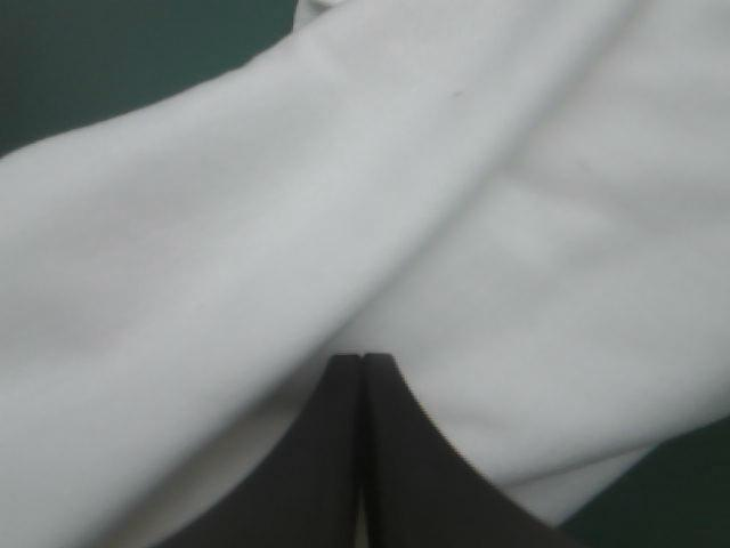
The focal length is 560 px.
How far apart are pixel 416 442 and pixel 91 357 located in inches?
3.19

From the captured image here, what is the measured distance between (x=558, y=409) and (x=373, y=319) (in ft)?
0.165

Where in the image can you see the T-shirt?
(341, 206)

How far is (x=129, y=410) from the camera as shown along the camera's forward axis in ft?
0.406

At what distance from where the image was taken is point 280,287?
5.19 inches

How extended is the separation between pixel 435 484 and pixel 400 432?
0.014 metres

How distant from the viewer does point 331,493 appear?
0.069 metres

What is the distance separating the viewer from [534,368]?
0.465ft

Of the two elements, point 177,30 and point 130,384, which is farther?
point 177,30

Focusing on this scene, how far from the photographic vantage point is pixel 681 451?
0.163m

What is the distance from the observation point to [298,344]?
0.131m

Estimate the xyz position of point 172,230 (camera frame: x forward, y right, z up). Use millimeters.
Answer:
(136, -45, 4)

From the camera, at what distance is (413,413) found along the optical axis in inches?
3.58

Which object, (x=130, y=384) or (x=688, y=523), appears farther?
(x=688, y=523)

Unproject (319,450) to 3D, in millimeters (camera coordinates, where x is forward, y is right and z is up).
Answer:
(80, -6, -29)

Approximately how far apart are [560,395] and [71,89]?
0.151 metres

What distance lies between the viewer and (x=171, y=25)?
161 mm
